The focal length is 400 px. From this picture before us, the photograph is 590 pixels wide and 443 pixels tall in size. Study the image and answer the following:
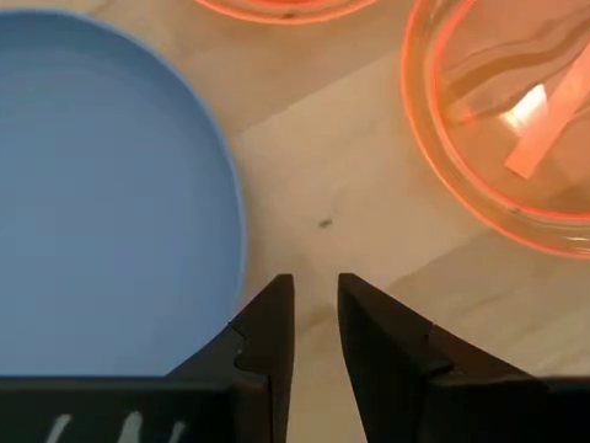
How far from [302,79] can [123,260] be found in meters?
0.120

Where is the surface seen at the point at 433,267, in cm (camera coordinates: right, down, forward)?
(6.2, 2.1, 18.3)

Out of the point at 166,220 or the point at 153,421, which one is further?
the point at 166,220

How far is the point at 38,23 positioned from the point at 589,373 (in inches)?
11.89

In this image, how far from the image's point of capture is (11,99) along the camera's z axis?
0.189 metres

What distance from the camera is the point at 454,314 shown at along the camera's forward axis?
18.1cm

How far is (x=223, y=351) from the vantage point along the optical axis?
2.48 inches

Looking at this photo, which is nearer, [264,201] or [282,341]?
[282,341]

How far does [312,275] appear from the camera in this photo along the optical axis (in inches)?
7.18

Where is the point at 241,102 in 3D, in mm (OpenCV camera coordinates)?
(-26, -57, 190)

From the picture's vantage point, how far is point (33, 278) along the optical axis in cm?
18.0

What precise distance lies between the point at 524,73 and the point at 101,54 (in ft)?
0.669

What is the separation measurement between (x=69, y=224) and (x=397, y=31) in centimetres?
18.2

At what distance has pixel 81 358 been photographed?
177 mm

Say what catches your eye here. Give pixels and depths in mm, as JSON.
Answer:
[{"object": "orange plate", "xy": [542, 122], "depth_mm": 190}]

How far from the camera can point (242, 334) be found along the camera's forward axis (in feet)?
0.227

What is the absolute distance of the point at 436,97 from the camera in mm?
192

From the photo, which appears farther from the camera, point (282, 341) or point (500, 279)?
point (500, 279)
